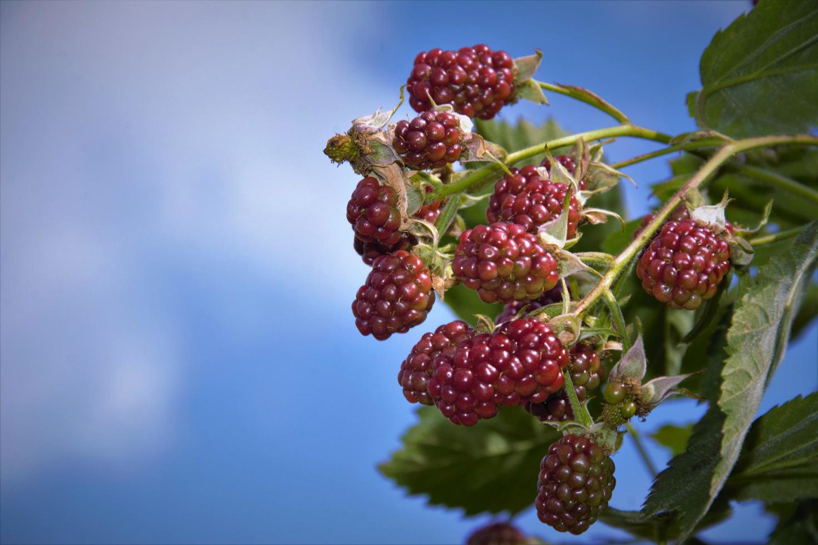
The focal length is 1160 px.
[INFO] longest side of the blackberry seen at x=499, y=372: 0.025 m
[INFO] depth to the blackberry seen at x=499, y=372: 0.207 m
